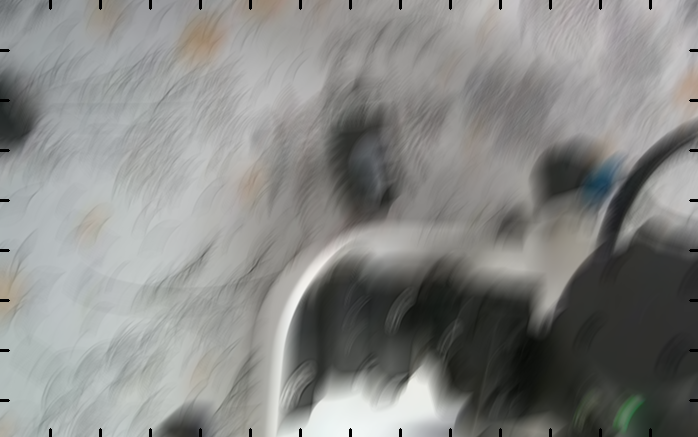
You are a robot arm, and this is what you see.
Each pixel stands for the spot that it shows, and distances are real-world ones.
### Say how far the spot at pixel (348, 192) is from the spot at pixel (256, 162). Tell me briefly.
Around 6.0 cm.

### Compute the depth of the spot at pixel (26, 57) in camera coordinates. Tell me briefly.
Roughly 24.3 cm from the viewpoint.

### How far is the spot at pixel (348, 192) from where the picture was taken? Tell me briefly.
Estimated at 31.4 cm.

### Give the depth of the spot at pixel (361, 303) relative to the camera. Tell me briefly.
The depth is 30.5 cm.

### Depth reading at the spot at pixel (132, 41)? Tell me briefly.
The spot at pixel (132, 41) sits about 26.3 cm away.

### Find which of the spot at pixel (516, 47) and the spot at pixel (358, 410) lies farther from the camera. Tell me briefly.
The spot at pixel (516, 47) lies farther out.

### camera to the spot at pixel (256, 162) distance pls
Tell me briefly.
The camera is 29.4 cm from the spot at pixel (256, 162).

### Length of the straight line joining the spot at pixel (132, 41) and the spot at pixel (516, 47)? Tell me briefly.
Looks like 31.4 cm.

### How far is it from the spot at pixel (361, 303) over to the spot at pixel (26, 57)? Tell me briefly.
Around 20.9 cm.

